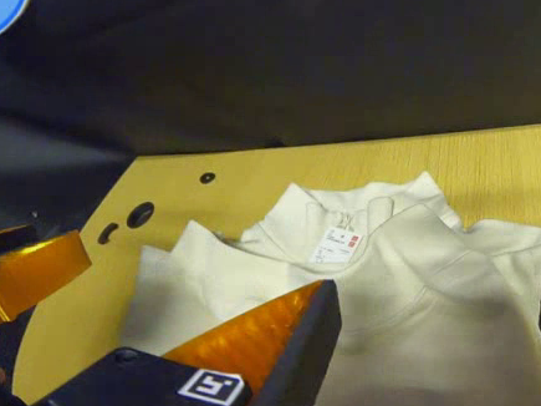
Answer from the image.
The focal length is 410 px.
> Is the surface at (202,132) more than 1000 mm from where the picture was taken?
No
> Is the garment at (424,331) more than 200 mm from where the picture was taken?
Yes
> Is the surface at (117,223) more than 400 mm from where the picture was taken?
Yes
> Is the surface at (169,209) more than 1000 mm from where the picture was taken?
No
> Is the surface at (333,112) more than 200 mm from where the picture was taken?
Yes
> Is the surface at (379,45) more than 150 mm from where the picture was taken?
Yes
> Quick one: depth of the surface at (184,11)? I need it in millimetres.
300 mm
